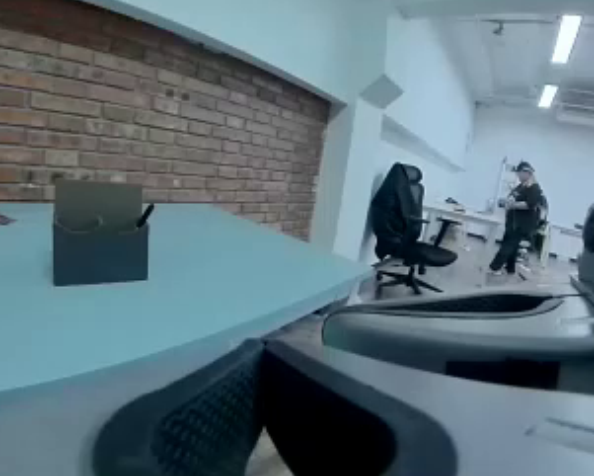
1. I need to know: is the spot at pixel (x=162, y=293) nearer the camera than the spot at pixel (x=196, y=89) is? Write 1 for yes and 0 for no.
1
2. Give me the depth of the spot at pixel (x=227, y=255).
about 687 millimeters
3. At which pixel can you see the pen holder, and how far away, in millimeters?
(x=99, y=236), 401 millimeters
